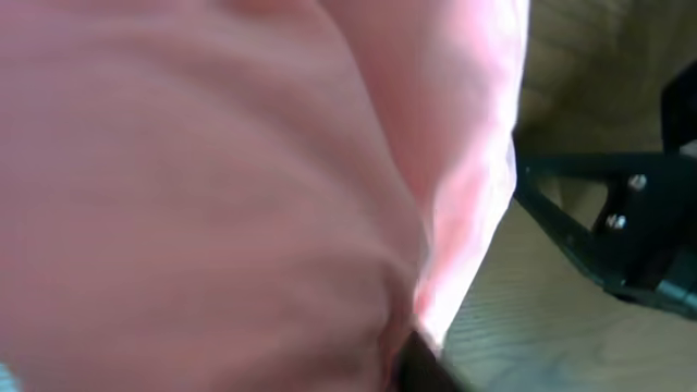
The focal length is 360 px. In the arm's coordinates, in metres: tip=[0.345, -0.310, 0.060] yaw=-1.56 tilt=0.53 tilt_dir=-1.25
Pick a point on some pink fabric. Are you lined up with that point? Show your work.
Pink fabric: at (243, 137)
Where the gripper would land: (280, 243)
Offset right in the image ~ -0.010 m
Offset up in the image ~ 0.042 m
Image right, in the arm's axes = (cos(yaw), sin(yaw)) = (cos(-1.56), sin(-1.56)) = (0.011, -1.000)
Image up, in the arm's axes = (-sin(yaw), cos(yaw)) = (1.000, 0.011)
Move = offset right * image right + offset up * image up = -0.010 * (0.011, -1.000) + 0.042 * (1.000, 0.011) = (0.042, 0.010) m
Target = tip + move = (0.345, -0.310) + (0.042, 0.010) = (0.387, -0.300) m
Length of the move = sqrt(0.042**2 + 0.010**2) = 0.043 m
Lined up (within 0.02 m)? 0.043 >= 0.02, so no
